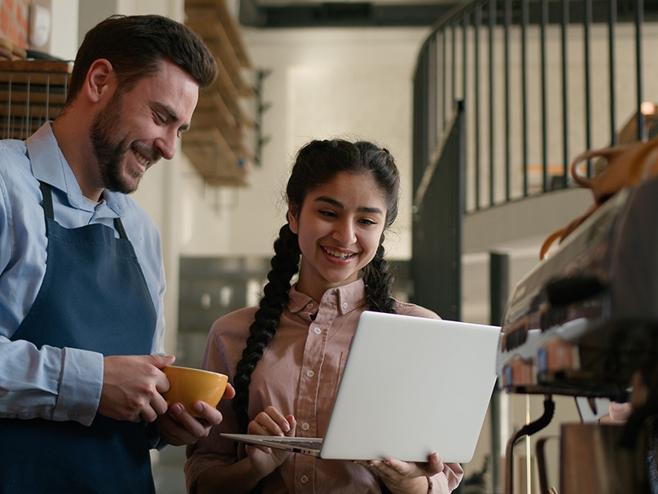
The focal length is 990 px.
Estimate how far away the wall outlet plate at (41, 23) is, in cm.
310.5
